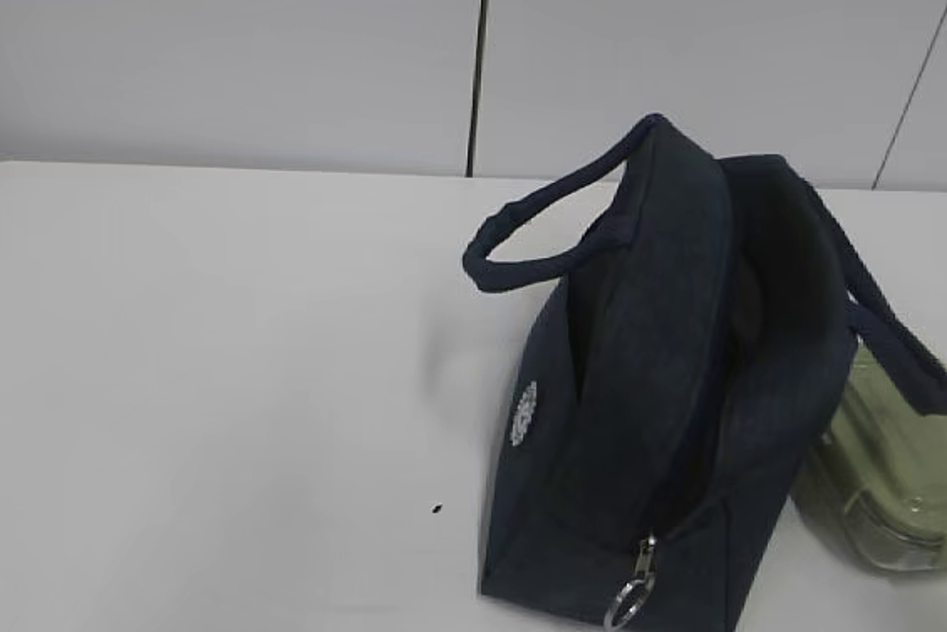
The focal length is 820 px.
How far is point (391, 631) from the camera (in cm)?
40.2
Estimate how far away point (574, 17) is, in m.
0.676
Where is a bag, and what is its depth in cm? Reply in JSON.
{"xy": [693, 346], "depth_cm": 32.2}
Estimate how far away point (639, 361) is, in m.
0.325
